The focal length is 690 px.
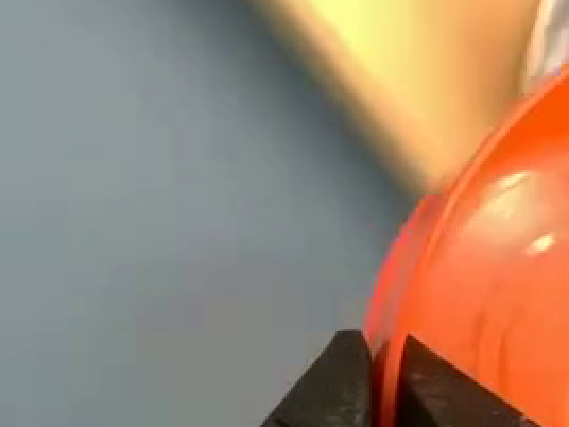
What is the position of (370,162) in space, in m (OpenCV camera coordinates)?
(0.034, -0.020, 0.271)

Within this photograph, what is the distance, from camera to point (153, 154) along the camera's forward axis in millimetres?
229

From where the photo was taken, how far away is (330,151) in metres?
0.263

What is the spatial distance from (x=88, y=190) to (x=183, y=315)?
0.052m

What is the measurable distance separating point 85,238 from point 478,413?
0.542ft

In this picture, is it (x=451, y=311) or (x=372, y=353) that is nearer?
(x=372, y=353)

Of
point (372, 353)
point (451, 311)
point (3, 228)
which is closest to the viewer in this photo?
point (372, 353)

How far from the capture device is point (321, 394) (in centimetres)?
8.0

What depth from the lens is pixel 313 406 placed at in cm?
7.7

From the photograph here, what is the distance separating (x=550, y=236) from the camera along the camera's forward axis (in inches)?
5.24

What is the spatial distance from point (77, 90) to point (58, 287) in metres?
0.061

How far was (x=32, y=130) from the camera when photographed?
210 mm

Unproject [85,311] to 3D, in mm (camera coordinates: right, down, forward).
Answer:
(-61, 31, 215)

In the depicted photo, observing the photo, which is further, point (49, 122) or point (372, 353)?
point (49, 122)

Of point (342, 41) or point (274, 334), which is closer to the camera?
point (342, 41)

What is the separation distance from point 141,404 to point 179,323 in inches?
1.14

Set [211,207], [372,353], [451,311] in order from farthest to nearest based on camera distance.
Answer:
1. [211,207]
2. [451,311]
3. [372,353]

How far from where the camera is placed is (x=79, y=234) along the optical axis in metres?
0.215

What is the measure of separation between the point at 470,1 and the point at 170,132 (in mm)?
113

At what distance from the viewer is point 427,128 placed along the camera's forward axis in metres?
0.231

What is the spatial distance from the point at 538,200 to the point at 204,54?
0.139m

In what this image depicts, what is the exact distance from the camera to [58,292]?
0.211 meters

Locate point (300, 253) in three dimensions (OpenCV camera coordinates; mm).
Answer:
(6, 15, 260)
